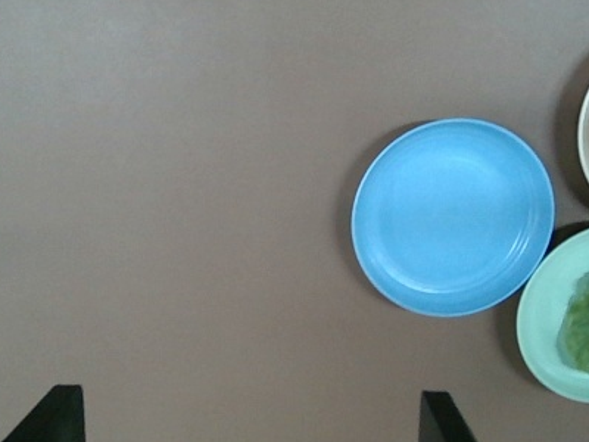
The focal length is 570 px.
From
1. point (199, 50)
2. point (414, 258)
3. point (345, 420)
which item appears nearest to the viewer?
point (199, 50)

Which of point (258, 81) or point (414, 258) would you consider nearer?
point (258, 81)

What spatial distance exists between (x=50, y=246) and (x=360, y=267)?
0.32 metres

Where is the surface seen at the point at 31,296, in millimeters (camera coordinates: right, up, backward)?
(-273, -79, -591)

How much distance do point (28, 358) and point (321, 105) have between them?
408mm

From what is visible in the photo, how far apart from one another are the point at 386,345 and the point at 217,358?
181 mm

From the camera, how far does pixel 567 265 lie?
0.58 meters

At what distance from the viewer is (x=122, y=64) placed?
533 mm

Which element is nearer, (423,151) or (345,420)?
(423,151)

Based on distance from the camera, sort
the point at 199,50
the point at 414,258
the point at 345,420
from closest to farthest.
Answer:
the point at 199,50, the point at 414,258, the point at 345,420

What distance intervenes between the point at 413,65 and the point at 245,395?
0.39 metres

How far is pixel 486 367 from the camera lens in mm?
622

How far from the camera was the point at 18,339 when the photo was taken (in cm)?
60.2

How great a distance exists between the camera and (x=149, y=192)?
0.56 meters

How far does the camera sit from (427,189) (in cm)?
56.5

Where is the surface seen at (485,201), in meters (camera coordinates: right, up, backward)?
(0.189, 0.020, -0.567)

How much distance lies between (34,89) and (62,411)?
1.553 ft

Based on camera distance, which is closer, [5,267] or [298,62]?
[298,62]

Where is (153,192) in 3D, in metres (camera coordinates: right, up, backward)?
(-0.140, 0.029, -0.566)

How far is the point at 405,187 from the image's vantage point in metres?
0.56

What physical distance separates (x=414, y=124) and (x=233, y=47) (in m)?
0.19

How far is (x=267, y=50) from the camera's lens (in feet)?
1.75

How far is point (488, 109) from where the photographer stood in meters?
0.55
